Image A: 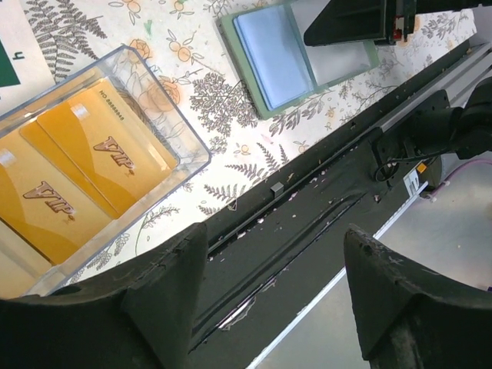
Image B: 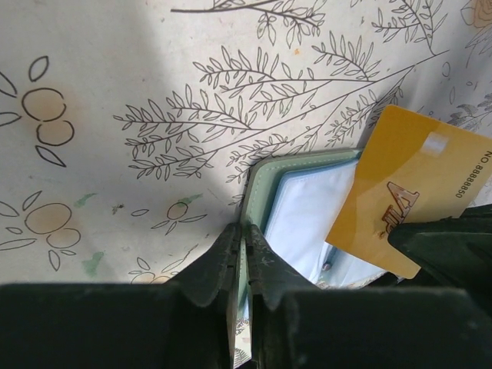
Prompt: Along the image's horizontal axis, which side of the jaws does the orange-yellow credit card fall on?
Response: right

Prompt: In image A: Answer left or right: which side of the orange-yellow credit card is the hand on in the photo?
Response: right

